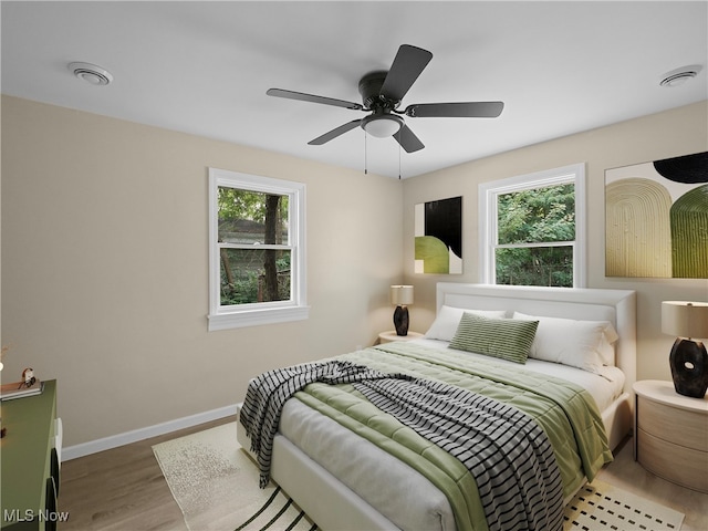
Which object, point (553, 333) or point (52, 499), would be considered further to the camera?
point (553, 333)

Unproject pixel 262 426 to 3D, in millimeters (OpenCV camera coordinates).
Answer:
(-595, 1049, 2350)

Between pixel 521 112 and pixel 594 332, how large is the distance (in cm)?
180

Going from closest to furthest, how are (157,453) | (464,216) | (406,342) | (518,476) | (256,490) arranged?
(518,476), (256,490), (157,453), (406,342), (464,216)

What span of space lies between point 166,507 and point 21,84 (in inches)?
110

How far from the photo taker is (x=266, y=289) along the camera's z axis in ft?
12.6

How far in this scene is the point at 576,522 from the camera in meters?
1.94

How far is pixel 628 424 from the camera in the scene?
2.82 metres

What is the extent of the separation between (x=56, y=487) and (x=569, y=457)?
2.93 meters

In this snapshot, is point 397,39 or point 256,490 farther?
point 256,490

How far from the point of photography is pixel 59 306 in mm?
2625

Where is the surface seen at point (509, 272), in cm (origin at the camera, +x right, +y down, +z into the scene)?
(167, 8, 388)

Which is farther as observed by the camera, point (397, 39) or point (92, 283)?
point (92, 283)

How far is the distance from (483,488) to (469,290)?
8.60 ft

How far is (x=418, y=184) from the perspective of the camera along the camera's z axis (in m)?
4.69

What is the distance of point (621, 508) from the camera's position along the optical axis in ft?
6.73

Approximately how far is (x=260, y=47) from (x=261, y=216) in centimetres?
202

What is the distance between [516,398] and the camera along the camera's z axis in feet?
6.89

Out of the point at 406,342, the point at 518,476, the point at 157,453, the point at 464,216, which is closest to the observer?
the point at 518,476

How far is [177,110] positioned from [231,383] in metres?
2.42

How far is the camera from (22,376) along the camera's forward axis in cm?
236

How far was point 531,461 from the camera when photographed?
1691mm

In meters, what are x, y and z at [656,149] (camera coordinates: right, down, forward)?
(2.35, -0.90, 2.80)
